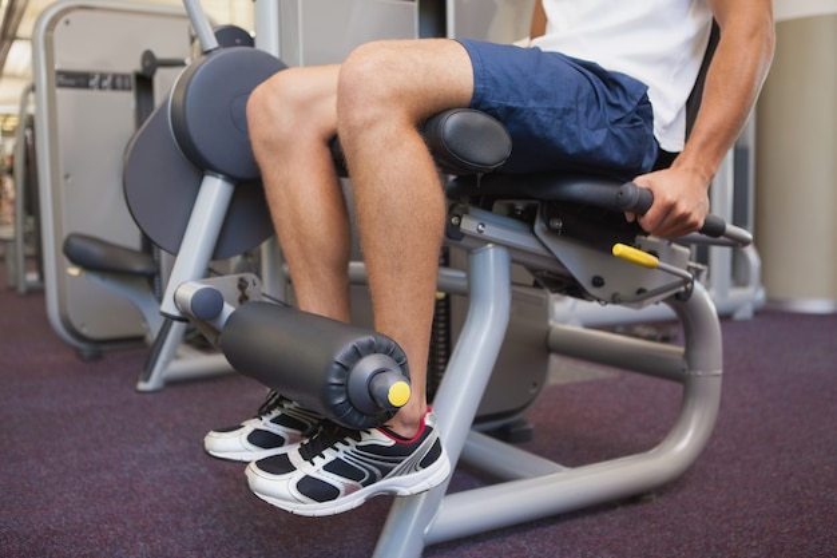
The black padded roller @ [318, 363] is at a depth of 1676 millimetres.
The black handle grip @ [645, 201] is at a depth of 1855 millimetres.
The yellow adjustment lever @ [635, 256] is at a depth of 1911 millimetres.
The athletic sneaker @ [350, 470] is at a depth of 1748 millimetres.
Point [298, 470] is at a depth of 1744 millimetres.
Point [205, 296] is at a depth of 2034 millimetres.
